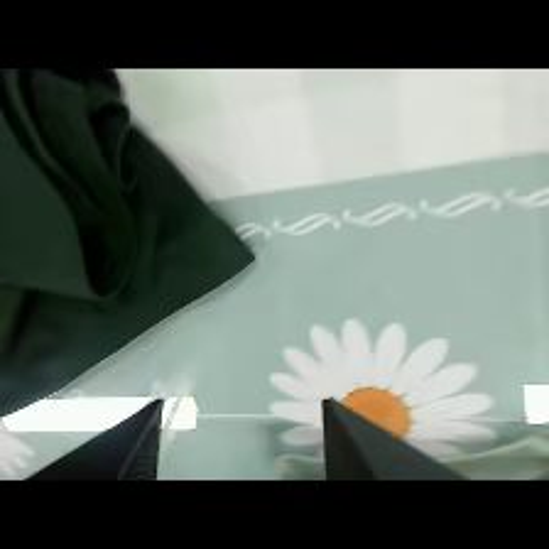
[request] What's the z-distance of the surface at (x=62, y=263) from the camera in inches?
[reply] 11.8
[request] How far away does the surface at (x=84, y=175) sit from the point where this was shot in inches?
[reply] 10.8
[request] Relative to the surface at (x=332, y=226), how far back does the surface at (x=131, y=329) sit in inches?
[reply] 2.6
